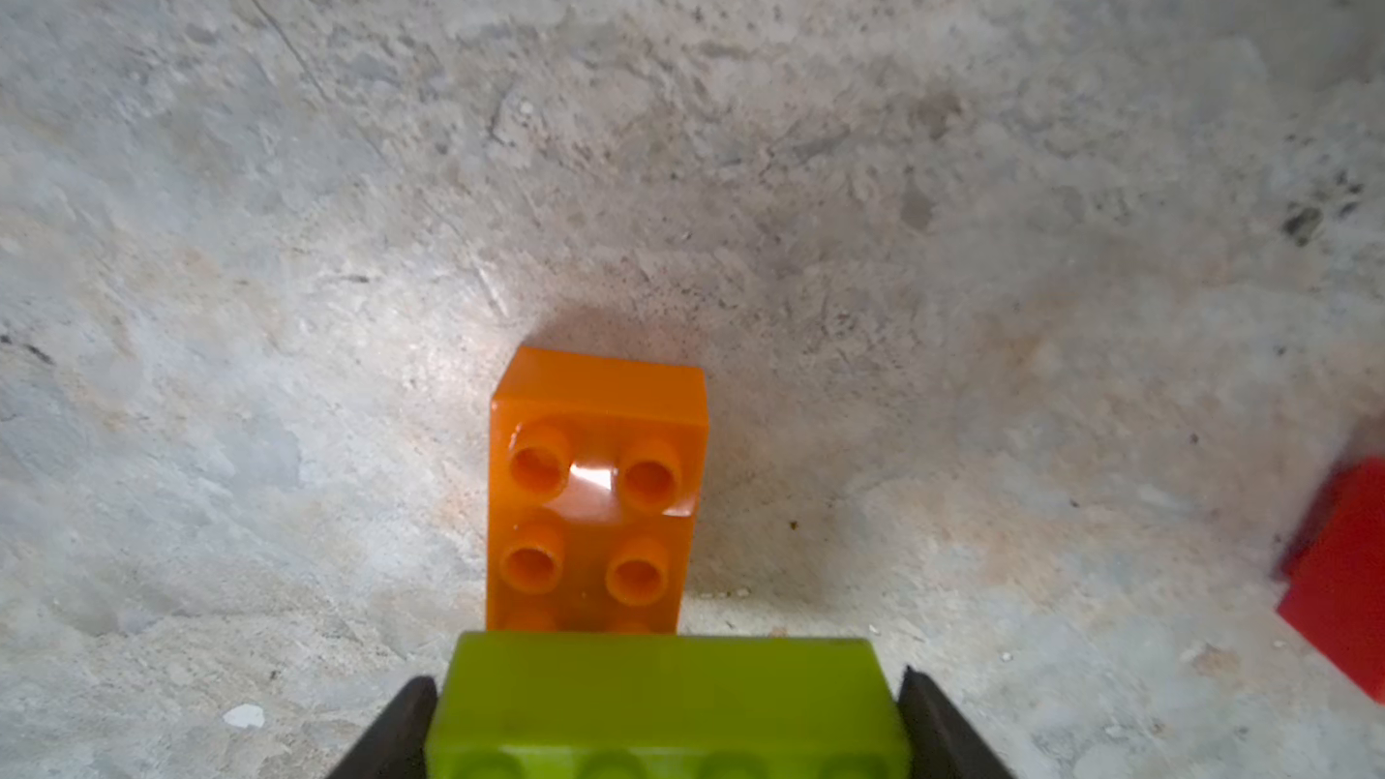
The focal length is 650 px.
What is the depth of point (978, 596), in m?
0.13
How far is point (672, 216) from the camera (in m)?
0.11
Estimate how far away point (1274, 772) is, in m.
0.14
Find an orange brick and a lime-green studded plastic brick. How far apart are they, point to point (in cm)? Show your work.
Orange brick: pixel (596, 425), depth: about 9.4 cm
Lime-green studded plastic brick: pixel (616, 755), depth: about 7.8 cm
Gap in the image plane: about 3.5 cm
Depth gap = 9.4 - 7.8 = 1.6 cm
Distance = sqrt(gap in the image plane^2 + depth gap^2) = sqrt(3.5^2 + 1.6^2) = 3.8 cm
